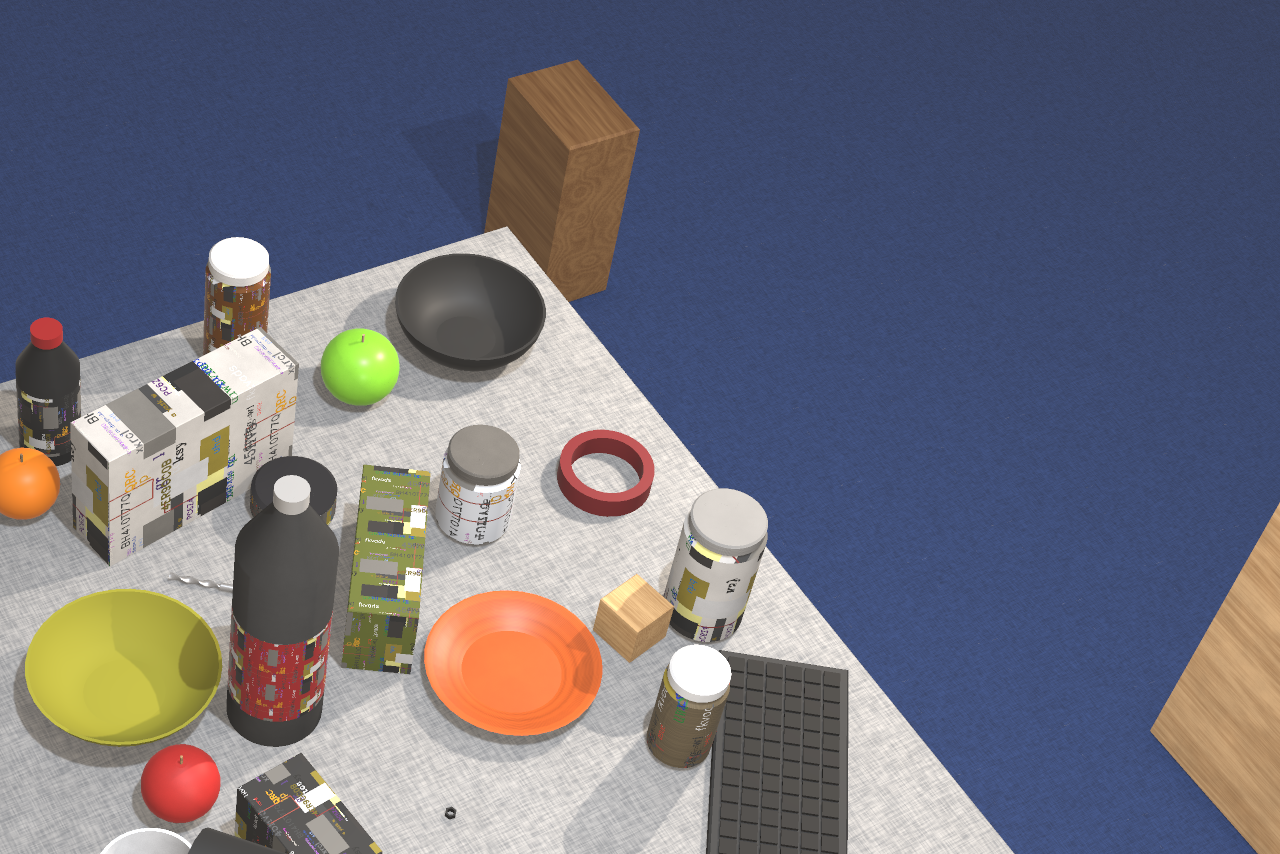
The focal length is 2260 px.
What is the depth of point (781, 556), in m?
3.48
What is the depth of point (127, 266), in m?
3.67
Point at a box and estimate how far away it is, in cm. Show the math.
Location: (386, 570)
Edges: (376, 670), (398, 468)
Size in pixels = √((398 − 376)² + (670 − 468)²) = 203 px
Actual size ≈ 20.0 cm
Distance from the camera = focal length × actual size / size in pixels = 2260 × 20.0 / 203 = 222.7 cm
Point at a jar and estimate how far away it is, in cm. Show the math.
Location: (689, 706)
Edges: (657, 696), (721, 715)
Size in pixels = √((721 − 657)² + (715 − 696)²) = 67 px
Actual size ≈ 6.0 cm
Distance from the camera = focal length × actual size / size in pixels = 2260 × 6.0 / 67 = 202.4 cm
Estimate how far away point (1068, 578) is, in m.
3.54
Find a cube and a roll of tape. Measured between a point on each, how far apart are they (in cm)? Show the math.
Cube: at (633, 618), depth ≈ 217.5 cm
Roll of tape: at (599, 498), depth ≈ 230.8 cm
Gap across the image ≈ 11.6 cm
Depth gap = 230.8 − 217.5 = 13.3 cm
Distance = √(gap across the image² + depth gap²) = √(11.6² + 13.3²) = 17.6 cm
